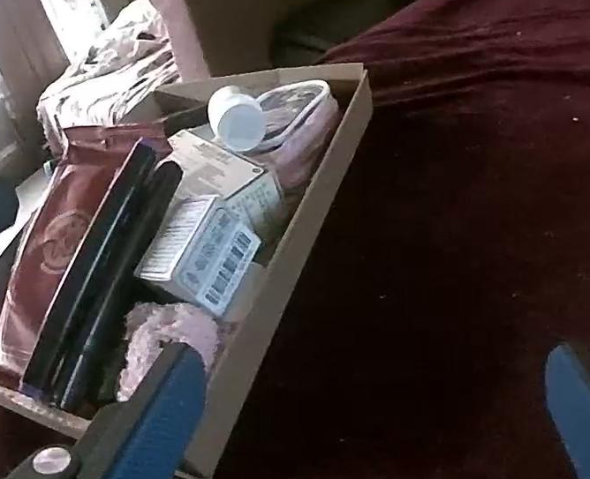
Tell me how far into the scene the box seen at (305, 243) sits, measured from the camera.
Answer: Approximately 0.292 metres
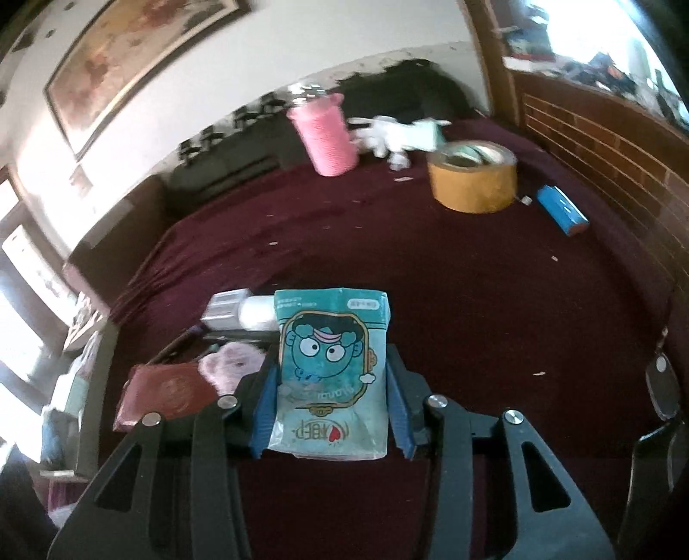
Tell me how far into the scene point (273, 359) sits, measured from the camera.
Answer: Approximately 0.103 metres
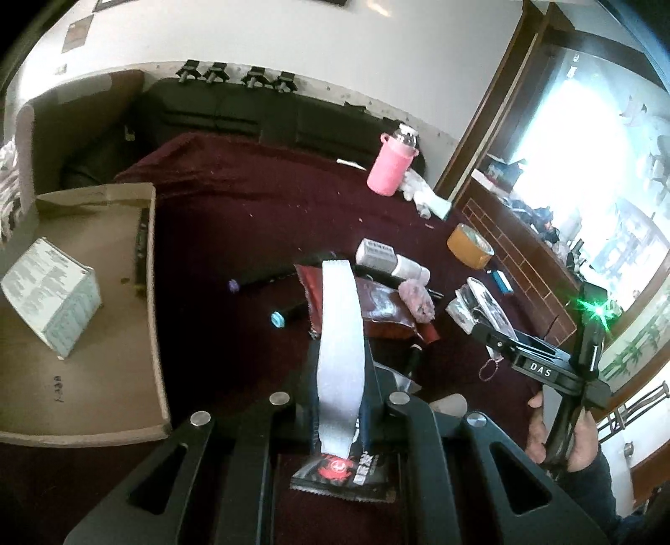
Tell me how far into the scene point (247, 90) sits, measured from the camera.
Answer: Approximately 1.069 metres
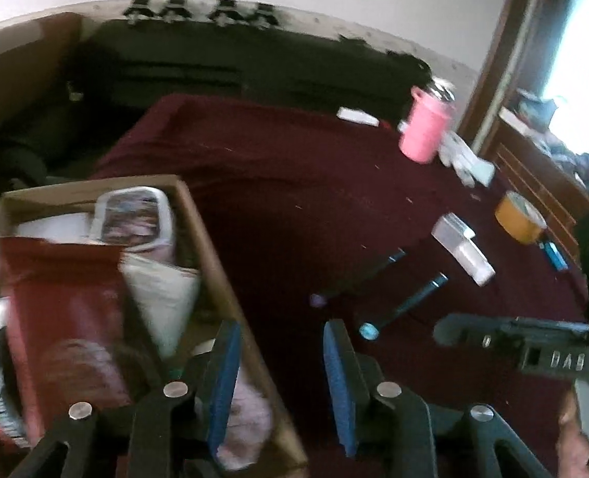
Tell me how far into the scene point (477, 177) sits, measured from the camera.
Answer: Approximately 0.630 metres
